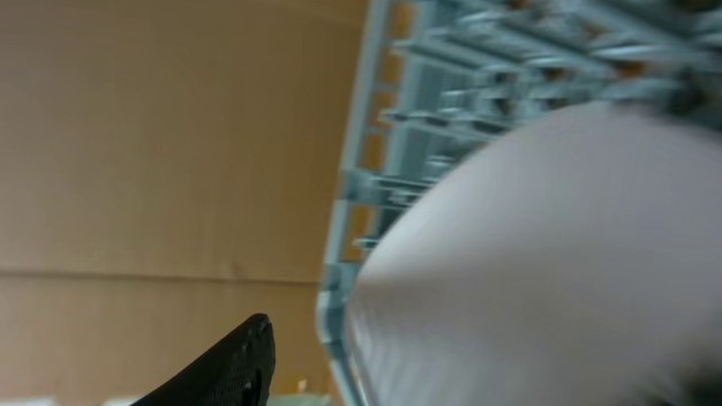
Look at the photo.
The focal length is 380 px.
the spot at pixel [84, 179] camera range: 45.8 cm.
viewer distance to the spot at pixel [5, 195]: 43.8 cm.
Euclidean the spot at pixel [473, 110]–the spot at pixel [84, 179]: 46.1 cm.
the spot at pixel [473, 110] camera depth: 31.8 cm.
the spot at pixel [232, 82] depth: 47.7 cm.
